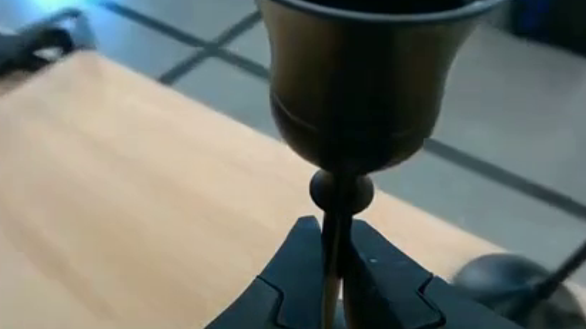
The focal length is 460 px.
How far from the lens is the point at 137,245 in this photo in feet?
0.81

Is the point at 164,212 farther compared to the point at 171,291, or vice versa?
the point at 164,212

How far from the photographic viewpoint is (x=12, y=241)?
0.794 feet

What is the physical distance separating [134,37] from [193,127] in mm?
1935

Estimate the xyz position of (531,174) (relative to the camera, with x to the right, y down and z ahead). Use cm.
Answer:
(83.3, 3.5, 161.5)

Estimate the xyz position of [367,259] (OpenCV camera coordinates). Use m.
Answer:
(0.013, 0.017, 0.084)

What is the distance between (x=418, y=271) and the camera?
0.08 meters

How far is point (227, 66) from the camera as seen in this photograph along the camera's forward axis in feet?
6.48

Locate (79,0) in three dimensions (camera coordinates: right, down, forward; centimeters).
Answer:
(-102.8, -78.8, 222.7)

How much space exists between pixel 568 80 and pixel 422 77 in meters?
2.31

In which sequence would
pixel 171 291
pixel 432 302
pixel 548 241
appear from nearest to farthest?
1. pixel 432 302
2. pixel 171 291
3. pixel 548 241

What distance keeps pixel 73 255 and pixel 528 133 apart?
6.027 feet

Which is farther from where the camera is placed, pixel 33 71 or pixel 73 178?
pixel 33 71

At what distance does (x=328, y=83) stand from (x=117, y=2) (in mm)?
2463

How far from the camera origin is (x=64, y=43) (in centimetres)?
57.5

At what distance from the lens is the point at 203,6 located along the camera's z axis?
89.98 inches

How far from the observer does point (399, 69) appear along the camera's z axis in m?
0.07

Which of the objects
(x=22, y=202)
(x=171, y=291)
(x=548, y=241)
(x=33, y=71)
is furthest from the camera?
(x=548, y=241)

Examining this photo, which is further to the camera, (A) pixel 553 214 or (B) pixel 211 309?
(A) pixel 553 214

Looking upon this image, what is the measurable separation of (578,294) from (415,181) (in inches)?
52.51

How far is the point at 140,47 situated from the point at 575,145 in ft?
5.90

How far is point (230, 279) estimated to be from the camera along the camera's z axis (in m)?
0.24

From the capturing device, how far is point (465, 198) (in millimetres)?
1515
